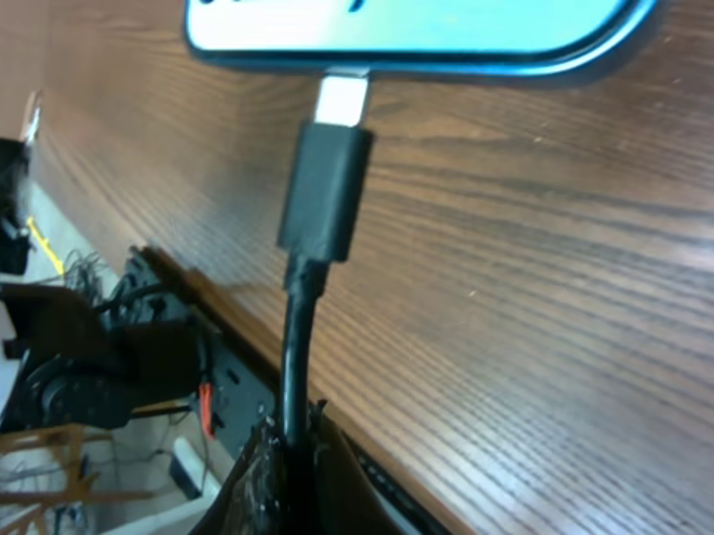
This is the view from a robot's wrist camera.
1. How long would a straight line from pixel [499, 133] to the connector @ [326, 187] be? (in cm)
20.2 cm
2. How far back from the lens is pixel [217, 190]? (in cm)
40.3 cm
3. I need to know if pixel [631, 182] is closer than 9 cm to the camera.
No
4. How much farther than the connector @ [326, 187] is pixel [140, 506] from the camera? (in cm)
197.8 cm
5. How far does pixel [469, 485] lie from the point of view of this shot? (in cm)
26.4 cm
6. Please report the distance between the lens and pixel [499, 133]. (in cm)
25.3 cm
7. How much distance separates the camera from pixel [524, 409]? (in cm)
24.6 cm
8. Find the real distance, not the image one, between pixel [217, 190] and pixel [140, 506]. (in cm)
216.9 cm
